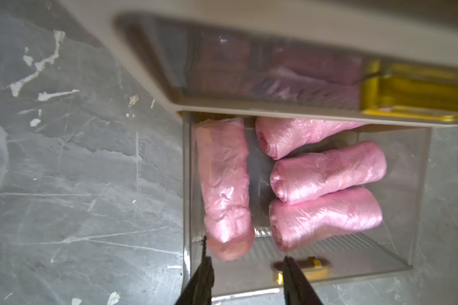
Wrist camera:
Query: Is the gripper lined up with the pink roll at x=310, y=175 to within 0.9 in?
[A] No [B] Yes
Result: [A] No
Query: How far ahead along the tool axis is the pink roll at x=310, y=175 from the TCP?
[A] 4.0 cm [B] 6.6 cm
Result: [B] 6.6 cm
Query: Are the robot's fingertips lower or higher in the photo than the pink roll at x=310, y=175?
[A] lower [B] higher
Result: [A] lower
